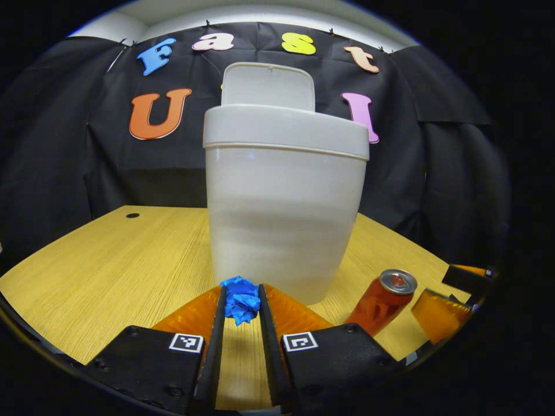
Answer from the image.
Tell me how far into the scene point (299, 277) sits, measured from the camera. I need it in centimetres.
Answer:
20.5 cm.
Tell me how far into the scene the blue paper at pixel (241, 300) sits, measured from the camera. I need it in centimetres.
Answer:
11.6 cm.
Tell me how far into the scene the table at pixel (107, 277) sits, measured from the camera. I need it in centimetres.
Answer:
18.9 cm.
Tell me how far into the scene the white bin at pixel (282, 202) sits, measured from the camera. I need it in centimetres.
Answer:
16.5 cm.
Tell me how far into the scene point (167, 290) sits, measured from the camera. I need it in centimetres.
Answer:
21.9 cm.
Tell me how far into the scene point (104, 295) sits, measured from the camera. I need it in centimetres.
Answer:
14.9 cm.
